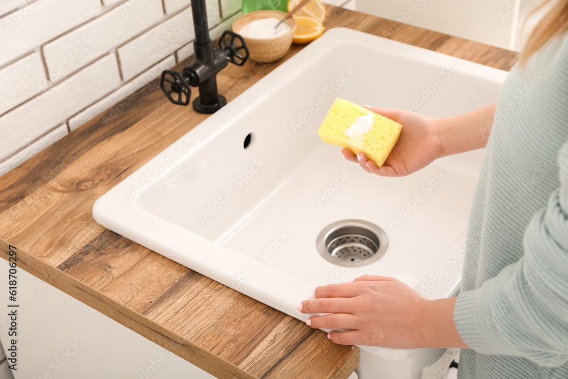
the white ceramic sink near (309, 175) maximum length (feet): 2.1
the yellow sponge near (359, 130)_width (feet): 0.2
more remote of the yellow sponge near (359, 130) and the white ceramic sink near (309, 175): white ceramic sink
depth to the sink drain strainer near (351, 243) (feet): 4.2
max dimension of the yellow sponge near (359, 130) (feet): 0.3
